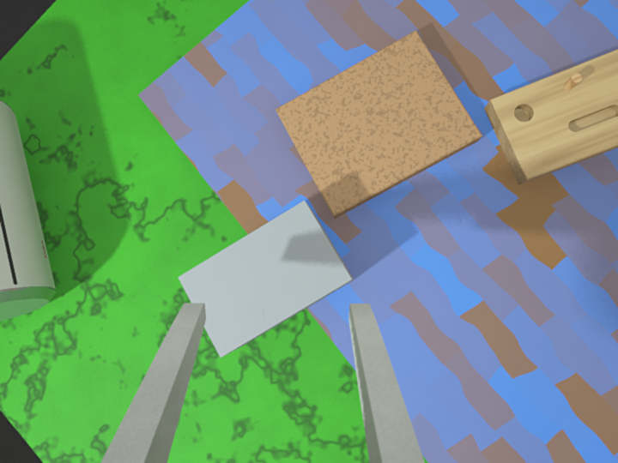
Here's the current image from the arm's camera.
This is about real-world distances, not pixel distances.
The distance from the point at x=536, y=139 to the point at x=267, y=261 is 141 millimeters.
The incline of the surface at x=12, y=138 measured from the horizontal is 79 deg.
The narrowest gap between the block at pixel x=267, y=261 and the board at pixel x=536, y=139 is 95 millimeters.
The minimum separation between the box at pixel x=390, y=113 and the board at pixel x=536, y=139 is 10 millimeters.
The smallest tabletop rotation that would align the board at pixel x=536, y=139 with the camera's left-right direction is 20 deg.
